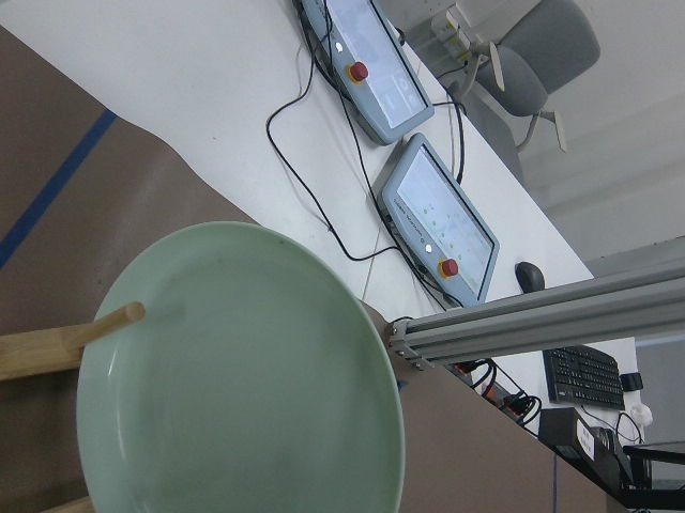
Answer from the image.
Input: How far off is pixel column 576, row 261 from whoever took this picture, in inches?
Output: 56.0 in
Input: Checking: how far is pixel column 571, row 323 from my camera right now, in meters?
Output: 0.455 m
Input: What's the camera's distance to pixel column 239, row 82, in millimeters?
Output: 672 mm
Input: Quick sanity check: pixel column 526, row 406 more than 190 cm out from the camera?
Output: no
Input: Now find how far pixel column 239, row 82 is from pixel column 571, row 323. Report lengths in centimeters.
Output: 50.7 cm
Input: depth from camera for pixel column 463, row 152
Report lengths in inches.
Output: 42.2 in
